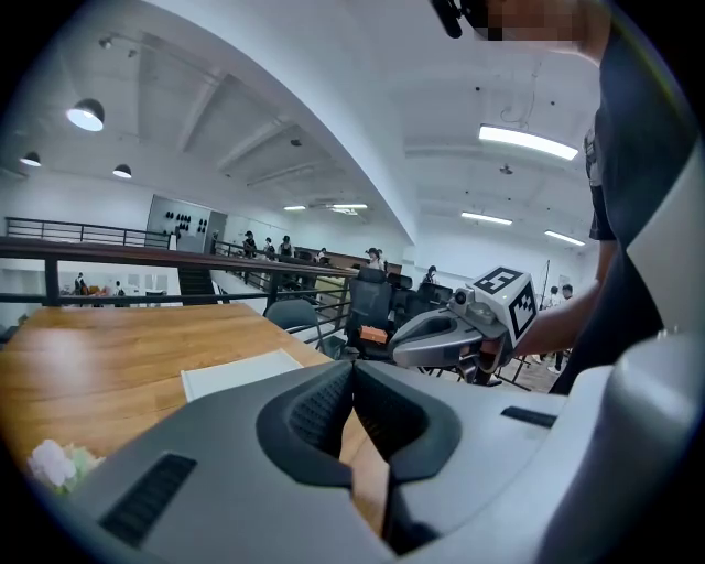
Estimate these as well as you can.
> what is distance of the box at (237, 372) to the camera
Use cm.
about 28.9 centimetres
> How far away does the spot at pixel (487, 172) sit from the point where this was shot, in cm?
about 267.1 centimetres
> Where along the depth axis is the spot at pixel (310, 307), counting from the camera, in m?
about 1.213 metres
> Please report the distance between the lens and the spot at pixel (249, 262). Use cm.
about 96.5 centimetres
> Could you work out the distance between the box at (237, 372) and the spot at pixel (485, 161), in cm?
about 441.2 centimetres
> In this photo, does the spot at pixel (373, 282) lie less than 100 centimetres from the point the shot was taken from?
no
